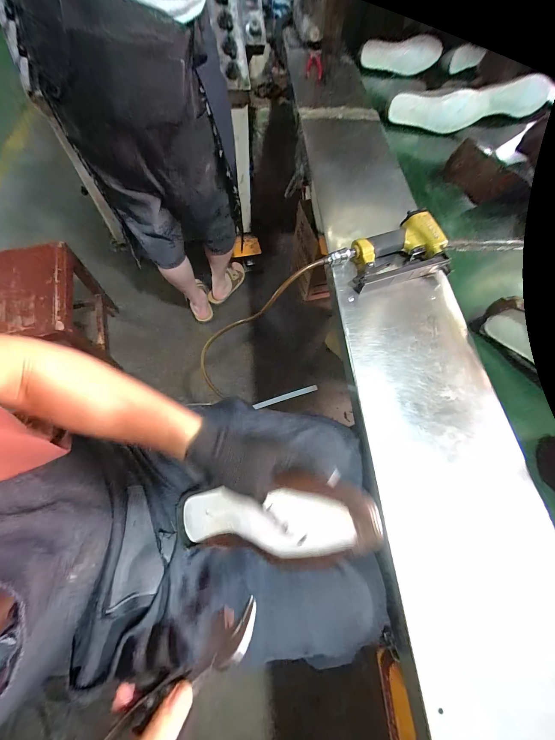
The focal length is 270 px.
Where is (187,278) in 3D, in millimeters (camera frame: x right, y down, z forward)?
(-346, -352, 1053)

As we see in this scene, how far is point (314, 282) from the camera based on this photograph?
50.59 inches

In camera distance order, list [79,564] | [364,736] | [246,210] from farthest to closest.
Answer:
1. [246,210]
2. [364,736]
3. [79,564]

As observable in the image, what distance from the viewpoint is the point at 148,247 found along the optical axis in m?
0.869

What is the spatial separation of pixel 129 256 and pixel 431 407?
1.425m

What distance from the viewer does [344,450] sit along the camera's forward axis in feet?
1.324

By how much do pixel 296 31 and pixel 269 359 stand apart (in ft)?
3.923

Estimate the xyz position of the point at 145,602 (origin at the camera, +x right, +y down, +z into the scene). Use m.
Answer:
(-0.155, 0.272, 0.322)

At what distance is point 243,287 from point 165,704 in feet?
4.389

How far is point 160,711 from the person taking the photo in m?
0.213

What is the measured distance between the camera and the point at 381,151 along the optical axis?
3.171 feet

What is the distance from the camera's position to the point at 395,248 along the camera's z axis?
1.730ft

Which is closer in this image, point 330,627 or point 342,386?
point 330,627

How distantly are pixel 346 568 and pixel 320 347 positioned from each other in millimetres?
1007

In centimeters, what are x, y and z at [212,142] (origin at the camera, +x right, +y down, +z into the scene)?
(-14.5, -50.6, 61.0)

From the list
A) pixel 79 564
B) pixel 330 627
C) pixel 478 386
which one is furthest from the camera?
pixel 478 386

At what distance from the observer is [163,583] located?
1.096 feet

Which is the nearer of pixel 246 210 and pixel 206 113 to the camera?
pixel 206 113

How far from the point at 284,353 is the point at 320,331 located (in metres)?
0.202

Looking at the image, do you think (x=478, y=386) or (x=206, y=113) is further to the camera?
(x=206, y=113)

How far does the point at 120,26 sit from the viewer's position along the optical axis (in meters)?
0.410

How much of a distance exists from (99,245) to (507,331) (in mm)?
1659

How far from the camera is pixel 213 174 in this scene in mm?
716
